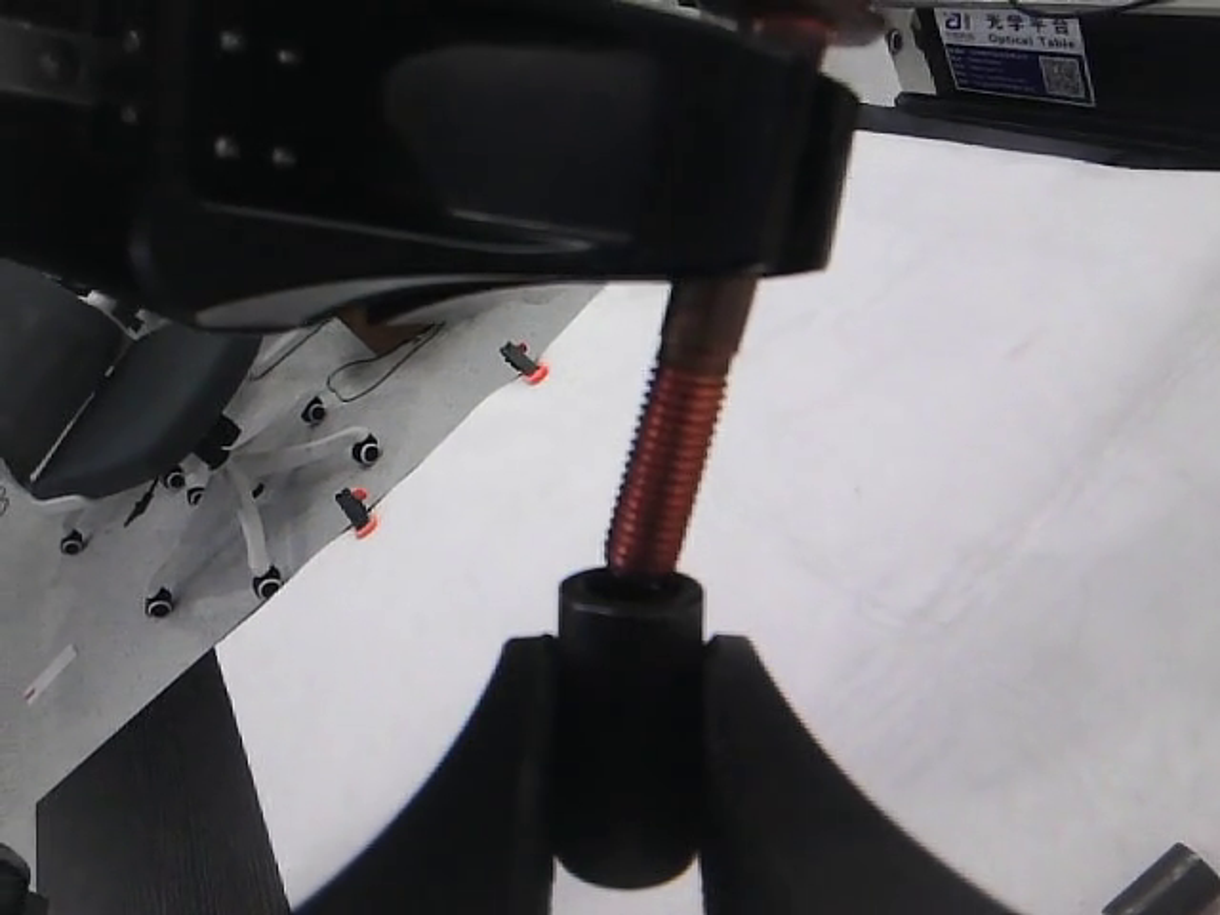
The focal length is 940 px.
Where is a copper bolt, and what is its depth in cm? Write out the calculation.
Location: (710, 309)
Edge pixels: (638, 578), (715, 281)
Apparent size = √((715 - 638)² + (578 - 281)²) = 307 px
Physical size ≈ 3.5 cm
Depth = focal length × physical size / apparent size = 940 × 3.5 / 307 = 10.7 cm
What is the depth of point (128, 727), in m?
0.647
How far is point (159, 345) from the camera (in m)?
2.052
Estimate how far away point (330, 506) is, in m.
2.058
